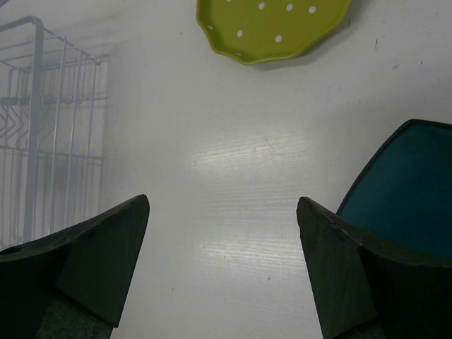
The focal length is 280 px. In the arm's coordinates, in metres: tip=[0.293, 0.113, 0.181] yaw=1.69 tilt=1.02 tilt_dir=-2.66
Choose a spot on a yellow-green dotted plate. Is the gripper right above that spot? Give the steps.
Yellow-green dotted plate: pixel (272, 25)
Where the gripper would land: (308, 192)
Error right in the image ≈ -0.032 m
Error up in the image ≈ 0.184 m
Image right, in the arm's axes = (cos(yaw), sin(yaw)) = (cos(1.69), sin(1.69)) = (-0.119, 0.993)
Image up, in the arm's axes = (-sin(yaw), cos(yaw)) = (-0.993, -0.119)
Move = error right · image right + error up · image up = -0.032 · (-0.119, 0.993) + 0.184 · (-0.993, -0.119) = (-0.179, -0.054) m
New position = tip + move = (0.293, 0.113) + (-0.179, -0.054) = (0.114, 0.059) m
Length of the move = √((-0.179)² + (-0.054)²) = 0.187 m
Lined up (within 0.02 m)? 0.187 ≥ 0.02, so no
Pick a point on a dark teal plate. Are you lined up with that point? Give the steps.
Dark teal plate: pixel (406, 191)
Where the gripper would land: (308, 192)
Error right in the image ≈ 0.089 m
Error up in the image ≈ 0.002 m
Image right, in the arm's axes = (cos(yaw), sin(yaw)) = (cos(1.69), sin(1.69)) = (-0.119, 0.993)
Image up, in the arm's axes = (-sin(yaw), cos(yaw)) = (-0.993, -0.119)
Move = error right · image right + error up · image up = 0.089 · (-0.119, 0.993) + 0.002 · (-0.993, -0.119) = (-0.013, 0.088) m
New position = tip + move = (0.293, 0.113) + (-0.013, 0.088) = (0.280, 0.201) m
Length of the move = √((-0.013)² + 0.088²) = 0.089 m
Lined up (within 0.02 m)? 0.089 ≥ 0.02, so no
